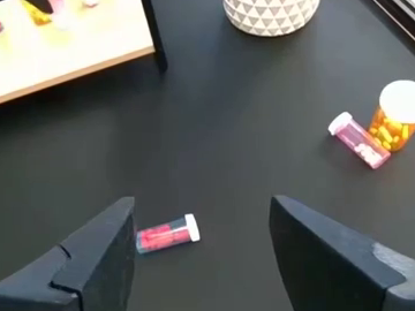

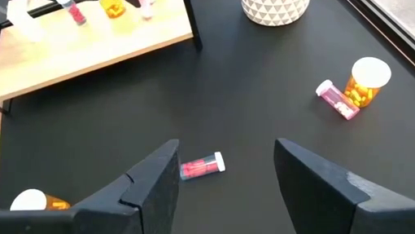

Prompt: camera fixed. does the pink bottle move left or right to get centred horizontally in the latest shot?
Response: left

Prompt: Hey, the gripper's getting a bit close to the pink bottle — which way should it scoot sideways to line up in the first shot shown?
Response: right

